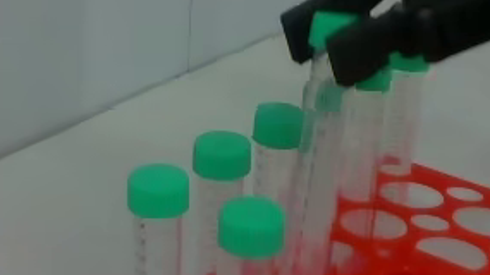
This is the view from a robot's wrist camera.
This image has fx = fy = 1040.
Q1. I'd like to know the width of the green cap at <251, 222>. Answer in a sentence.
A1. The green cap at <251, 222> is roughly 2.0 centimeters across.

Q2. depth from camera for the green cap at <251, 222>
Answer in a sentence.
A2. Looking through the camera, the green cap at <251, 222> is about 32.5 centimeters away.

